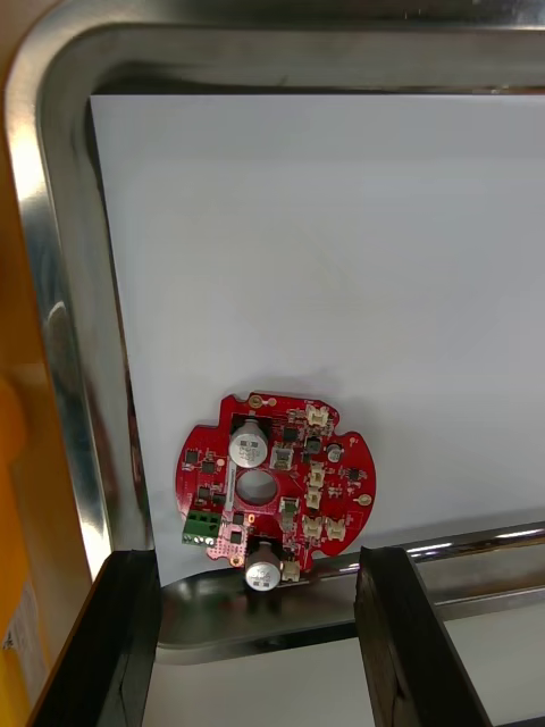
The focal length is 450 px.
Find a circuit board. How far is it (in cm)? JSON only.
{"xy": [315, 485], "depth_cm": 19.7}
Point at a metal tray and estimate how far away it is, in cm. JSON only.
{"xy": [50, 127], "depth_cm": 13.4}
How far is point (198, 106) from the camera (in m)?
0.16
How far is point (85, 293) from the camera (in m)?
0.15
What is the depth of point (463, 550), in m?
0.23
